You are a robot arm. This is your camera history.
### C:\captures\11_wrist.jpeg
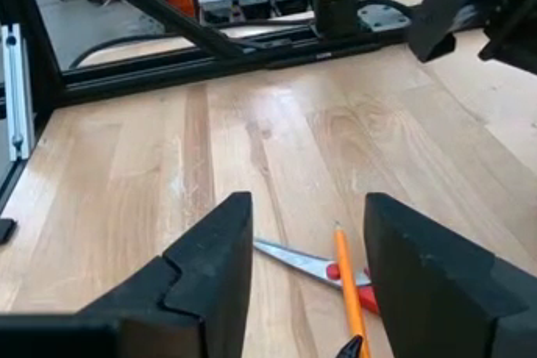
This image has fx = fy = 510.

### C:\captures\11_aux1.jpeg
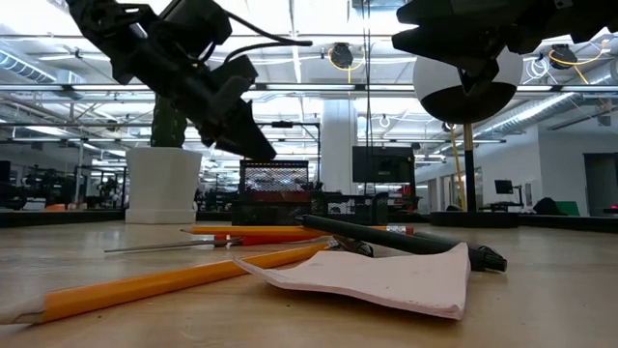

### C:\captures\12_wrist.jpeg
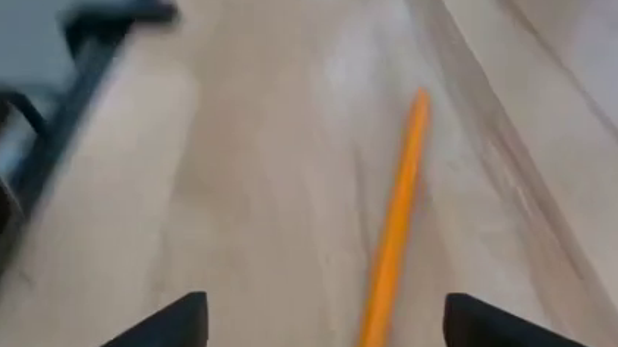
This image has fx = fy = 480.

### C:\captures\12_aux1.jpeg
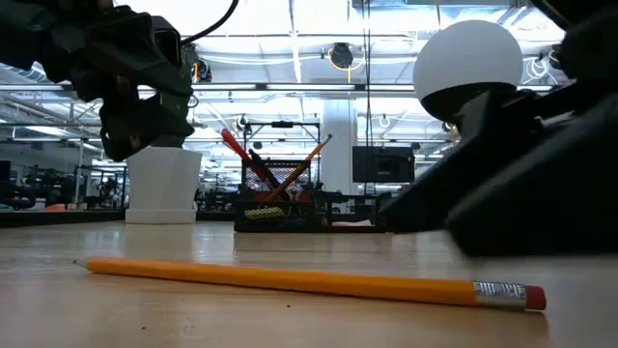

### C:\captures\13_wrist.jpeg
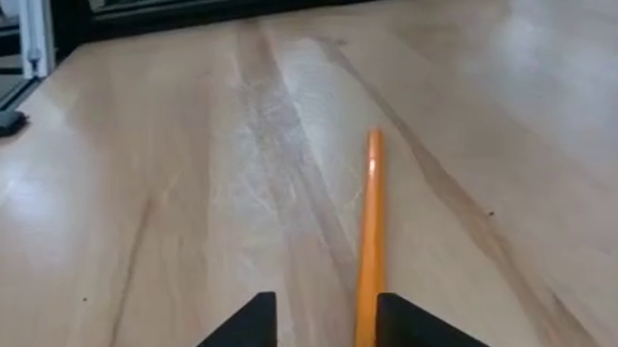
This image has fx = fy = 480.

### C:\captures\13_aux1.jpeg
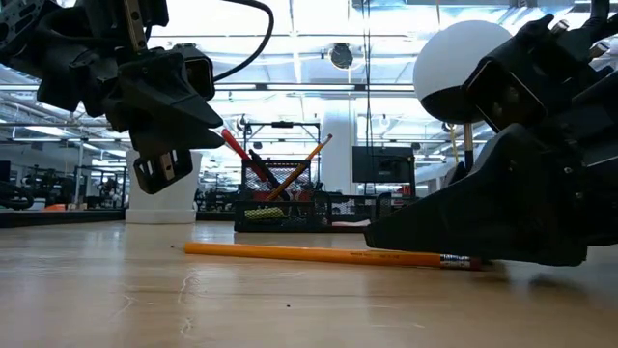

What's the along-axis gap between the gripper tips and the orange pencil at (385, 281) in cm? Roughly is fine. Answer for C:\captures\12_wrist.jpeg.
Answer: 3 cm
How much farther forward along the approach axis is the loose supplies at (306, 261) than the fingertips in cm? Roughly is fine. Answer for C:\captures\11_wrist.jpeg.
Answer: 17 cm
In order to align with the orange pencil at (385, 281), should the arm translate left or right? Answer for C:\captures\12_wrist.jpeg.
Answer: right
